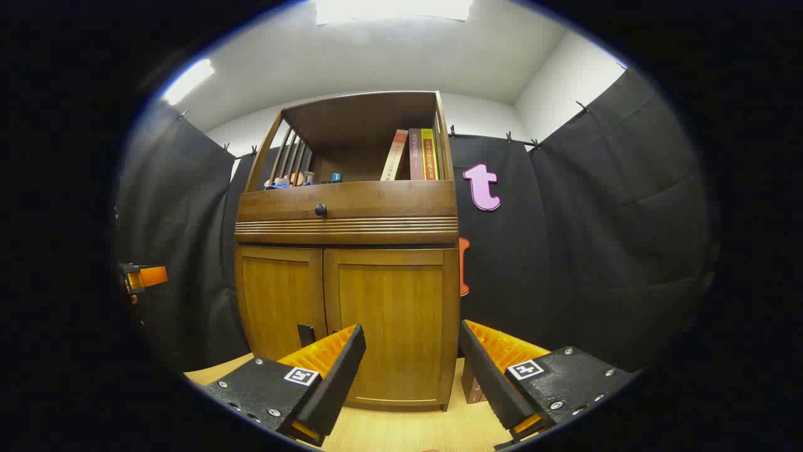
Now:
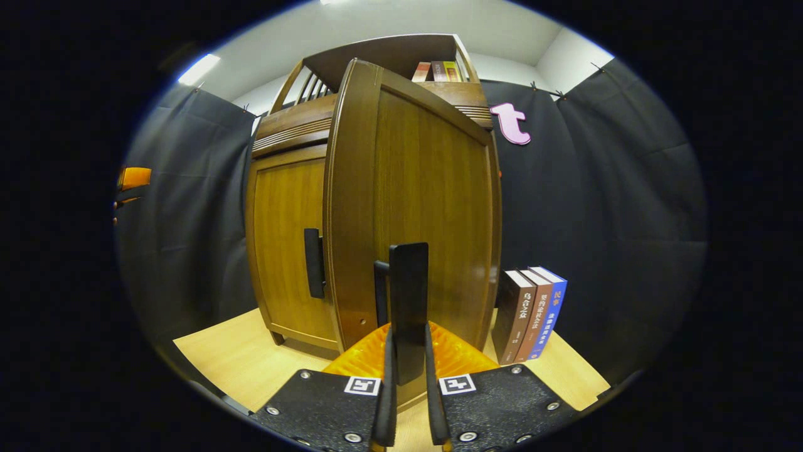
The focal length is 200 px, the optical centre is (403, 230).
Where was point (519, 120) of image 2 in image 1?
[491, 183]
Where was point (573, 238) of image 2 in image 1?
[542, 292]
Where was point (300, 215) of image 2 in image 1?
[290, 307]
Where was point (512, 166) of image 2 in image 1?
[478, 236]
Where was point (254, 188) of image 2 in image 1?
[241, 271]
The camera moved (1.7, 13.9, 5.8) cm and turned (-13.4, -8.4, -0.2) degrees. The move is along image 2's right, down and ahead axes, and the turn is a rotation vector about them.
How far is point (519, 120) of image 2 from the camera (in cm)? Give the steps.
Match in image 1: (491, 183)
Lens distortion: too large to triangulate
Estimated depth ≈ 78.1 cm
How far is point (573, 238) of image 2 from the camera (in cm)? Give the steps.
Match in image 1: (542, 292)
Lens distortion: too large to triangulate
Estimated depth ≈ 73.5 cm
